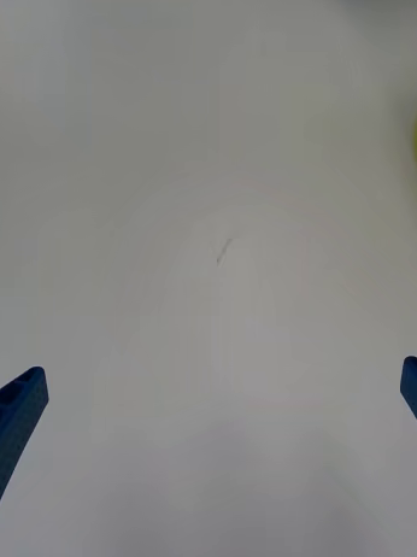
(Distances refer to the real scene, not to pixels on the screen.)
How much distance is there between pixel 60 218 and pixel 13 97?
14.3 centimetres

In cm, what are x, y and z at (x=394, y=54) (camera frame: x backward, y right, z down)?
(-44.0, 18.2, -21.9)

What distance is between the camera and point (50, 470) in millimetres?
341

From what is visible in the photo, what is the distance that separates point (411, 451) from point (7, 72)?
48.2 cm

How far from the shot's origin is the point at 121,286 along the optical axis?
380mm

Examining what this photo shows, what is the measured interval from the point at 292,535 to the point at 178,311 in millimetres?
173

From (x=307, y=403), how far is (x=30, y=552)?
211mm

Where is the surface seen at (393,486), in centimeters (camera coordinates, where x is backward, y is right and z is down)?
(-33.3, 12.8, 14.4)

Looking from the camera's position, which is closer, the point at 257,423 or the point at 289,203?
the point at 257,423

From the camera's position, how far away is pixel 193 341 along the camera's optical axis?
36.6 cm

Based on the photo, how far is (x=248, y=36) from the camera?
456mm

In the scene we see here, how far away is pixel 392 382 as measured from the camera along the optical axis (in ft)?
1.159

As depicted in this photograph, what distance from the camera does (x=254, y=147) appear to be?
0.417 m

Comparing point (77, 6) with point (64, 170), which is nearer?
point (64, 170)

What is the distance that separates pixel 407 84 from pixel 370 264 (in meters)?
0.187

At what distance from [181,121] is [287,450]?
11.43 inches

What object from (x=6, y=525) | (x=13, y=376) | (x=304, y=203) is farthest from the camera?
(x=304, y=203)

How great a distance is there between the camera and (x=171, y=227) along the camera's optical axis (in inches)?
15.54

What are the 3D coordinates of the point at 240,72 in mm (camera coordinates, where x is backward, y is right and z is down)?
(-443, 31, -198)

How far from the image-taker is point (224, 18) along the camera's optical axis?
0.464 meters

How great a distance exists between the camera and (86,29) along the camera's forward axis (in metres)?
0.464

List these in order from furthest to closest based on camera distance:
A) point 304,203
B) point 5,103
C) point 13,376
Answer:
point 5,103, point 304,203, point 13,376
